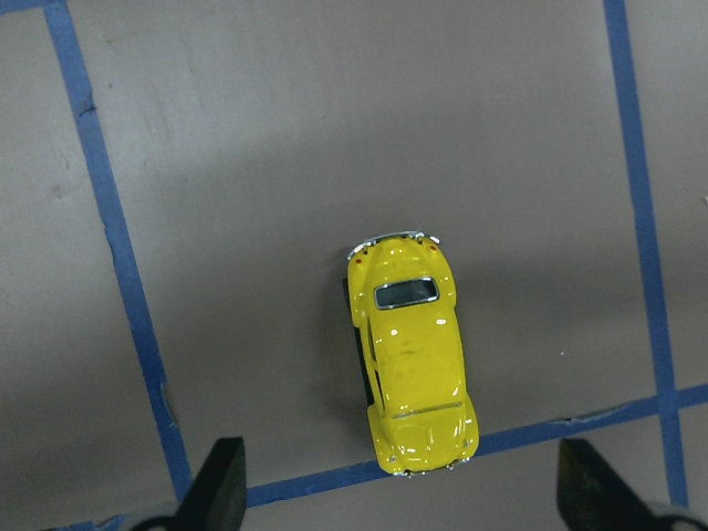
What's the distance from my viewpoint to the spot at pixel (560,418), in cm?

approximately 25.4 centimeters

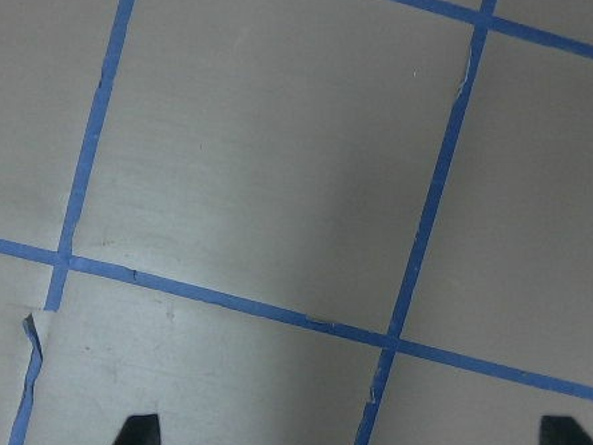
What's the distance from my viewpoint to the spot at pixel (363,295), in cm?

approximately 44.8 centimeters

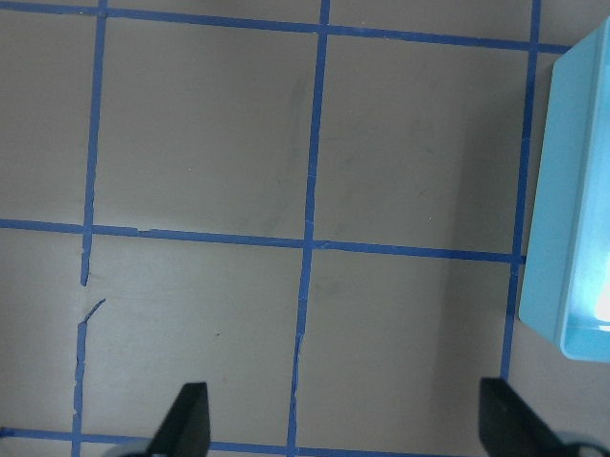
What's the distance from my viewpoint to the spot at pixel (53,386), in cm?

approximately 50.8 centimeters

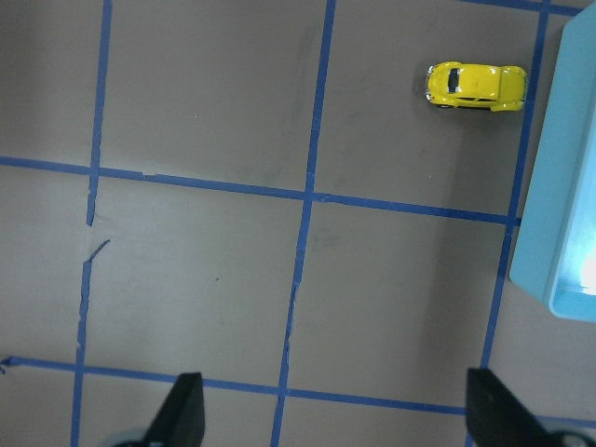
What's the distance from my viewpoint to the spot at pixel (539,40), in cm?

approximately 48.4 centimeters

